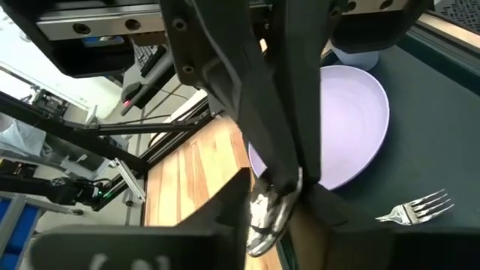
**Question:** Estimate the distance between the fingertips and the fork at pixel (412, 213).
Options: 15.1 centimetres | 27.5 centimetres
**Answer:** 27.5 centimetres

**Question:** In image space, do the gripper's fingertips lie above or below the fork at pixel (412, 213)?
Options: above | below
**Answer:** above

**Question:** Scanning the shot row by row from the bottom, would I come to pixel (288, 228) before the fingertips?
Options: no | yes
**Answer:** yes

